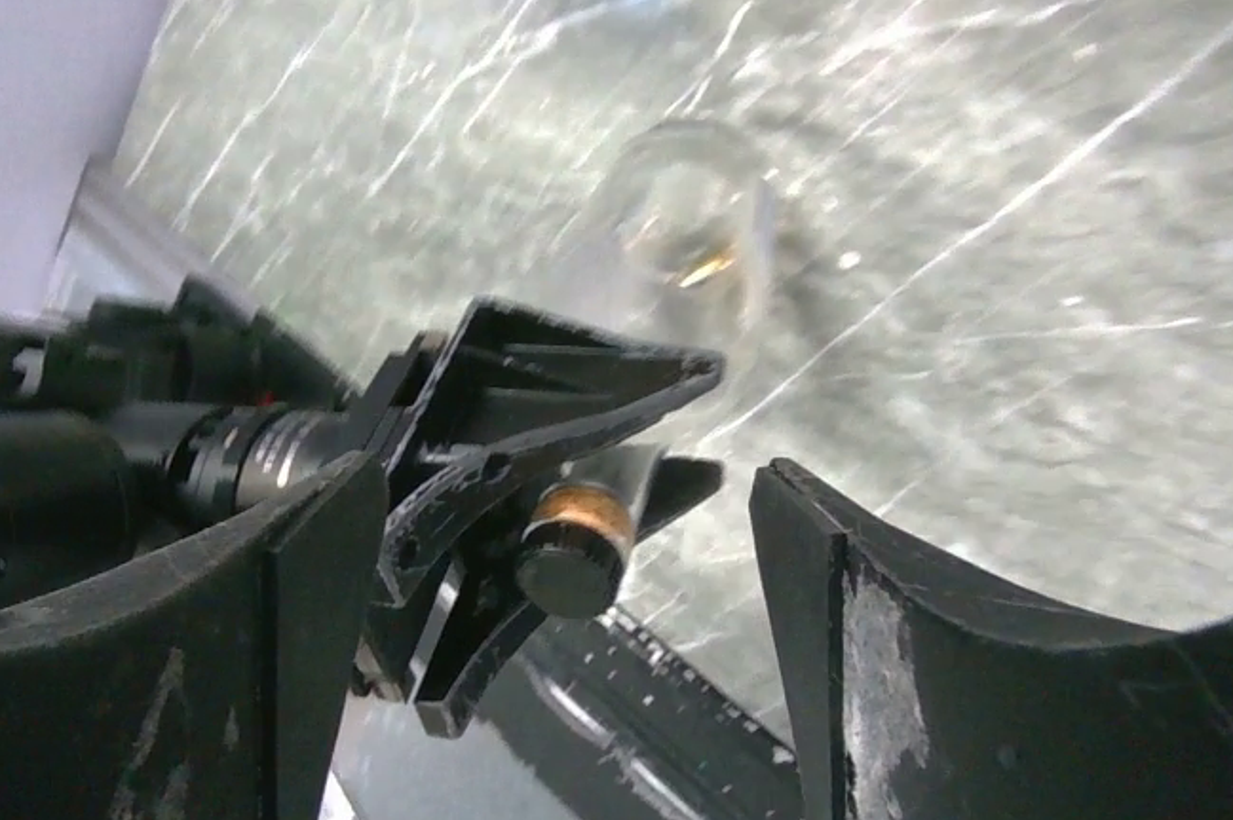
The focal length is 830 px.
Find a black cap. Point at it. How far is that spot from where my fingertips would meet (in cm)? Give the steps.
Where the fingertips would meet: pixel (567, 475), depth ≈ 14.9 cm
Black cap: pixel (570, 564), depth ≈ 21.3 cm
Forward = object depth − fingertip depth = 21.3 − 14.9 = 6.4 cm
Right of the fingertips ≈ -0.2 cm
Down from the fingertips ≈ 3.1 cm
Distance = √(forward² + right² + down²) = √(6.4² + (-0.2)² + 3.1²) = 7.1 cm
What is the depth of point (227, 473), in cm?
23.9
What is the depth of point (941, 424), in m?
0.378
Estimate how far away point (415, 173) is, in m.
0.543
